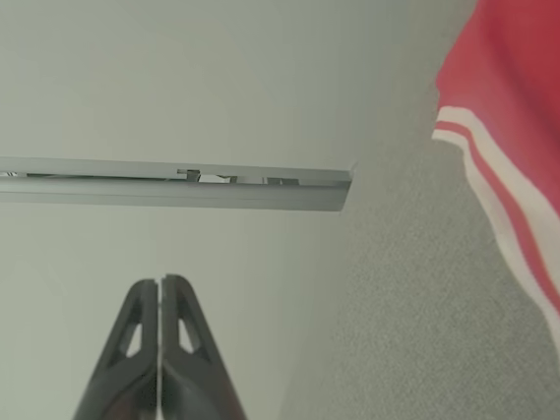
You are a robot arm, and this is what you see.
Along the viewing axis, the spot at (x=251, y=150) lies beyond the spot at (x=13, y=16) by 0.163 m.
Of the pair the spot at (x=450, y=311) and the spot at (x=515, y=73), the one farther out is the spot at (x=450, y=311).
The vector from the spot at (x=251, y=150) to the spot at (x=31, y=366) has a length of 0.629 m.
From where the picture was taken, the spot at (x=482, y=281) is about 0.250 m away.
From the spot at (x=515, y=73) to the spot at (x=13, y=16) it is 0.590 m.
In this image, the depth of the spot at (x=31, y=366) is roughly 0.883 m.
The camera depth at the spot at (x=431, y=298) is 0.291 m.
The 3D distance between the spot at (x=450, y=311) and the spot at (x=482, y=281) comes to 0.031 m.
